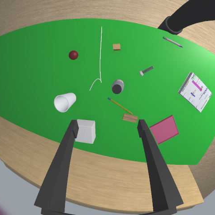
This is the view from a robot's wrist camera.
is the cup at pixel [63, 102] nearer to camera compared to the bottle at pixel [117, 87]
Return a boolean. False
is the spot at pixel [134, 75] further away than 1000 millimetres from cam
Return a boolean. False
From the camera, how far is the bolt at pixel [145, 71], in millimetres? 421 millimetres
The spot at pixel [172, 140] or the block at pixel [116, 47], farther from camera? The spot at pixel [172, 140]
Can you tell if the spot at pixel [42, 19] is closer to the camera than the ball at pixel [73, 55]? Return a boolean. False
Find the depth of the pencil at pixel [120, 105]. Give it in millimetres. 495 millimetres
